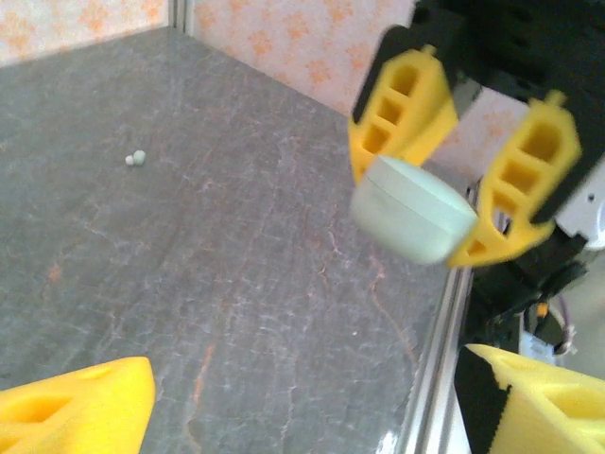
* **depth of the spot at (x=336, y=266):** 18.1 in.
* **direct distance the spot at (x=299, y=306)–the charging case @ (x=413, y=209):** 12.1 in.
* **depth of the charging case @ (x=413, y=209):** 4.5 in.
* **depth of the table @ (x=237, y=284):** 15.9 in.
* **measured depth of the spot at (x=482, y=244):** 5.2 in.
